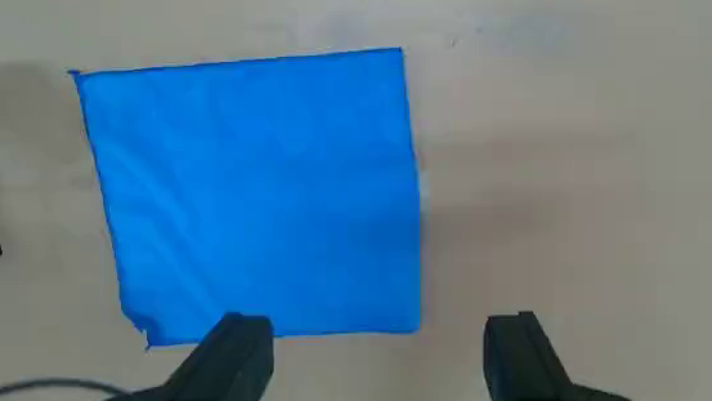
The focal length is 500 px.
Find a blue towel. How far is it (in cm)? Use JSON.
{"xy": [259, 179], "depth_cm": 59.9}
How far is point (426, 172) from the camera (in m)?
0.605
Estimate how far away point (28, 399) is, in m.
0.656
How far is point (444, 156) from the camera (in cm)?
60.2
